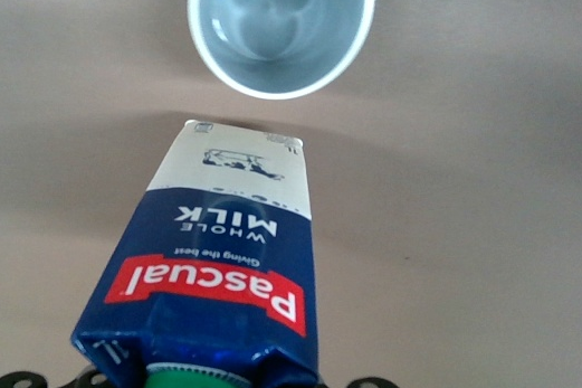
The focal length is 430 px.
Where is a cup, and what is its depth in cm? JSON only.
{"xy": [282, 2], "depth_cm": 27.3}
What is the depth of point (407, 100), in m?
0.300
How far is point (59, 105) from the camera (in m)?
0.309
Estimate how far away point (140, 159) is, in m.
0.325
